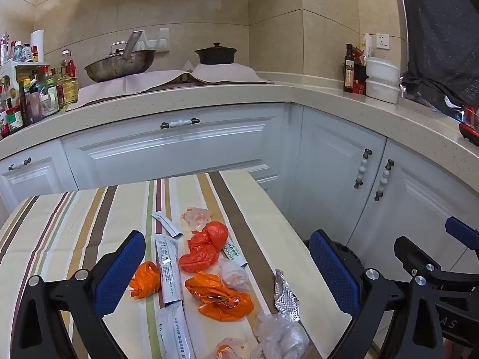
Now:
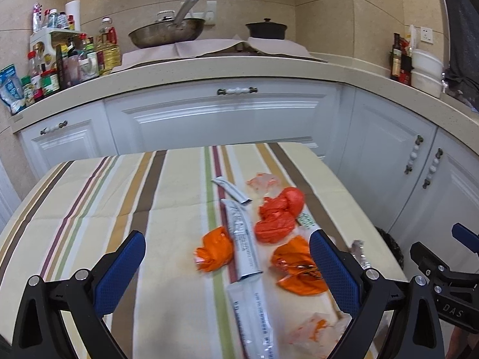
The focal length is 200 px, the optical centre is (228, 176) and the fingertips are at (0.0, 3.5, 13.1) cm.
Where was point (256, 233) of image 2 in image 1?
[180, 266]
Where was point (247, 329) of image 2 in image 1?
[169, 347]
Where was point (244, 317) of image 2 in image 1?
[167, 337]
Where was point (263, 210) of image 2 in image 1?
[189, 244]
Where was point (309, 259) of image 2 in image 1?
[215, 291]
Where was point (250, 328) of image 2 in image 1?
[172, 347]
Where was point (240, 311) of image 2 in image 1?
[162, 332]
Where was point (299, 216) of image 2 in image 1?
[225, 247]
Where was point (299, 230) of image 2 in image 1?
[220, 261]
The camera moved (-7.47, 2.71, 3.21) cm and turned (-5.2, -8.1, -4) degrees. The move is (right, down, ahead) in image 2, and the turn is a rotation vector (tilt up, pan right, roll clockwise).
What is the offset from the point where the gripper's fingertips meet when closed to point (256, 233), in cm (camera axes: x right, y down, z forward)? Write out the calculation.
Match in image 1: (180, 266)
Lens distortion: too large to triangulate
Depth by eye ≈ 24.8 cm
Right of the camera ≈ 3.6 cm
Down from the camera ≈ 7.3 cm
Offset = (right, down, depth) - fingertips = (3.6, 7.3, 24.8) - (0.0, 3.5, 13.1) = (3.6, 3.8, 11.7) cm
Between the fingers? no
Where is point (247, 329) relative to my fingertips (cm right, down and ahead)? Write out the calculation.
Match in image 1: (169, 347)
Lens distortion: too large to triangulate
Depth by eye ≈ 14.8 cm
Right of the camera ≈ 1.8 cm
Down from the camera ≈ 14.4 cm
Offset = (right, down, depth) - fingertips = (1.8, 14.4, 14.8) - (0.0, 3.5, 13.1) = (1.8, 10.9, 1.7) cm
Between the fingers? no
